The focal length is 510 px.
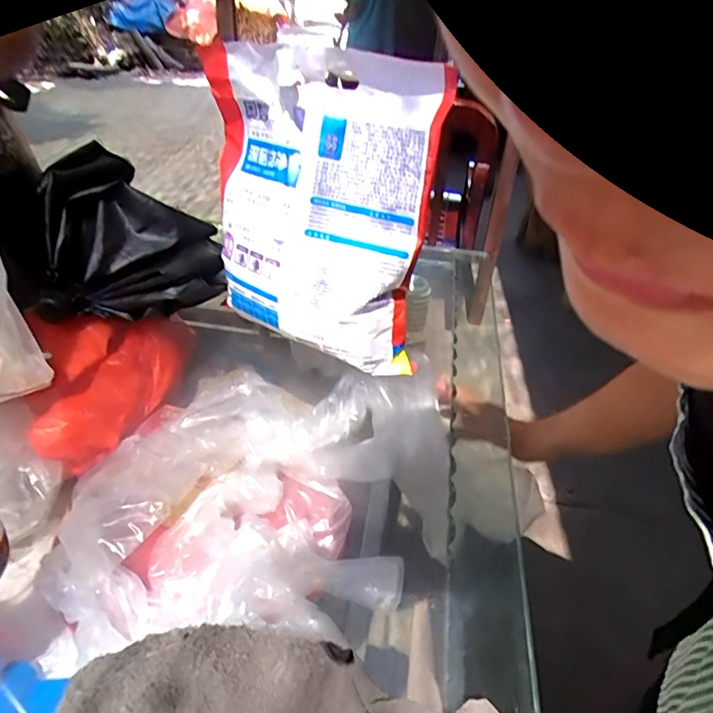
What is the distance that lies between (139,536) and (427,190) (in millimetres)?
406

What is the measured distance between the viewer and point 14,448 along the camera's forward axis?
0.535m

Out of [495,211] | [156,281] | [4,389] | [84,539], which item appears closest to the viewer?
[84,539]

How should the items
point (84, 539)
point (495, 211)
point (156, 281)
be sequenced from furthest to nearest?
point (495, 211)
point (156, 281)
point (84, 539)

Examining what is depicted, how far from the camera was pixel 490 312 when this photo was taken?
6.670ft

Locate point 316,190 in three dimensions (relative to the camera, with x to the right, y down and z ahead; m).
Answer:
(-0.040, -0.167, 0.513)

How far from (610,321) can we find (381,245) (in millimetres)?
421

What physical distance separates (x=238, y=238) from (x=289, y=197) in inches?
3.21

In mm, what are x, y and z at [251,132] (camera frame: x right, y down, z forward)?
(-116, -247, 561)

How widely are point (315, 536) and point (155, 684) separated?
27.3cm

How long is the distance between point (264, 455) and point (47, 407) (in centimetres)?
24.0

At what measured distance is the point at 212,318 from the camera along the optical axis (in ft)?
2.707

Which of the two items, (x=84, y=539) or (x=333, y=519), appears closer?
(x=84, y=539)

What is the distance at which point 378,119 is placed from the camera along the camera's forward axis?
18.53 inches

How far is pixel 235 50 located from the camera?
1.676ft

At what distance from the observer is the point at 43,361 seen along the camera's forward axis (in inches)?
21.41

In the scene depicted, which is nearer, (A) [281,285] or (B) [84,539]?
(B) [84,539]

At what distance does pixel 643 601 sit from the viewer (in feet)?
3.461

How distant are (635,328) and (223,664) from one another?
0.284m

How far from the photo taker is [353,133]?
493mm

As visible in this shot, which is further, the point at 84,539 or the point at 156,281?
the point at 156,281

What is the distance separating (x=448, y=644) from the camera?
13.79 inches

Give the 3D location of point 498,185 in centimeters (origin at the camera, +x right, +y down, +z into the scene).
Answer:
(48.3, -58.3, 173.7)
